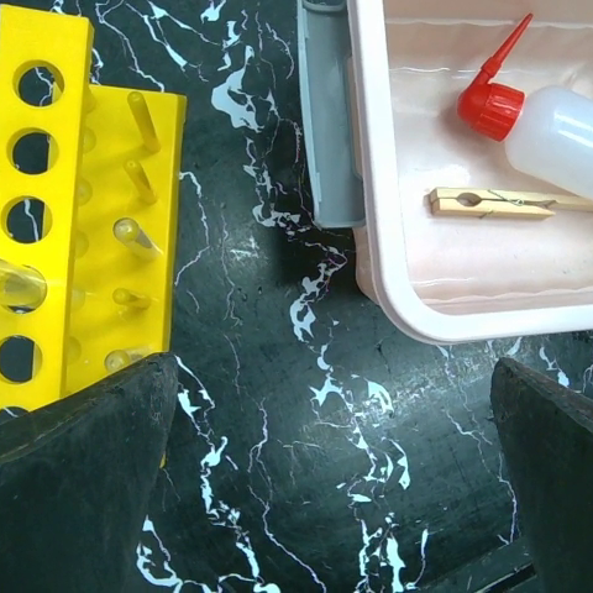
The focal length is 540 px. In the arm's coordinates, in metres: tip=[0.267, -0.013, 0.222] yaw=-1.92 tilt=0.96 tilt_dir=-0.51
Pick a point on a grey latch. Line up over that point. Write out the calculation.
Grey latch: pixel (326, 124)
Spot straight below the gripper: (266, 348)
Offset right in the image ≈ 0.016 m
Offset up in the image ≈ 0.104 m
Image right, in the arm's axes = (cos(yaw), sin(yaw)) = (cos(-1.92), sin(-1.92)) = (-0.342, -0.940)
Image up, in the arm's axes = (-sin(yaw), cos(yaw)) = (0.940, -0.342)
Move = offset right * image right + offset up * image up = 0.016 * (-0.342, -0.940) + 0.104 * (0.940, -0.342) = (0.092, -0.051) m
Goal = tip + move = (0.267, -0.013) + (0.092, -0.051) = (0.359, -0.064) m
Distance to move = sqrt(0.092^2 + (-0.051)^2) = 0.105 m
Lined up before moving (within 0.02 m)? 0.105 >= 0.02, so no
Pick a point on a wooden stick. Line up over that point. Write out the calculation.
Wooden stick: pixel (494, 204)
Spot straight below the gripper: (266, 348)
Offset right in the image ≈ 0.154 m
Offset up in the image ≈ 0.100 m
Image right, in the arm's axes = (cos(yaw), sin(yaw)) = (cos(-1.92), sin(-1.92)) = (-0.342, -0.940)
Image up, in the arm's axes = (-sin(yaw), cos(yaw)) = (0.940, -0.342)
Move = offset right * image right + offset up * image up = 0.154 * (-0.342, -0.940) + 0.100 * (0.940, -0.342) = (0.041, -0.179) m
Goal = tip + move = (0.267, -0.013) + (0.041, -0.179) = (0.308, -0.192) m
Distance to move = sqrt(0.041^2 + (-0.179)^2) = 0.184 m
Lined up before moving (within 0.02 m)? 0.184 >= 0.02, so no
